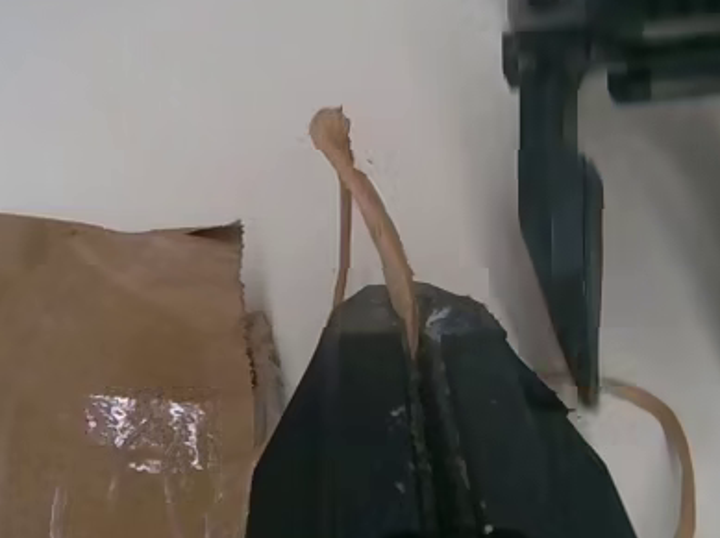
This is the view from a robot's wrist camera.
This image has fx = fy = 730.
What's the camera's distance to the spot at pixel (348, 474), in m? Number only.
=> 0.06
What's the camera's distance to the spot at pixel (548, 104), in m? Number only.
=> 0.15
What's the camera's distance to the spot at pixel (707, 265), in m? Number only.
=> 0.19
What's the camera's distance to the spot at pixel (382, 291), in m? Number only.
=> 0.09
